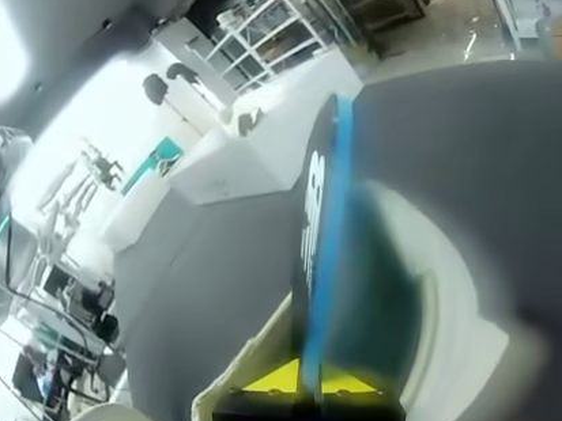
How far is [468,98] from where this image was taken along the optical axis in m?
0.28

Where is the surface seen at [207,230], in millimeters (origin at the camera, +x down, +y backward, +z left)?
(34, -524, 137)

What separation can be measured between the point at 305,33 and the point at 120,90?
2934 mm

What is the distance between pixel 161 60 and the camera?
13.607 ft

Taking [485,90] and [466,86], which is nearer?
[485,90]

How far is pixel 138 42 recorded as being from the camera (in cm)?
388.3

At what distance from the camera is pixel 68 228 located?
102.64 inches

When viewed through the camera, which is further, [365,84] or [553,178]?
[365,84]

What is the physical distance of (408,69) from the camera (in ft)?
7.84

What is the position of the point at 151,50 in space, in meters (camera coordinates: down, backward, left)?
(-2.811, -4.039, 2.253)

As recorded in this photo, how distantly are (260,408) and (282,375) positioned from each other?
26 millimetres

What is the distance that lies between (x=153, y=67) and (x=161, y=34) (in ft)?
2.27

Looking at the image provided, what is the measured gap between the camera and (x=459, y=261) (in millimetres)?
166

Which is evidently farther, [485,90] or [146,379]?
[146,379]

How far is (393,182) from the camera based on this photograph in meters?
0.27

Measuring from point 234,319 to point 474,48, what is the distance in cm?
300.6

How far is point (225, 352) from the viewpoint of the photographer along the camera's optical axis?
26.4 cm
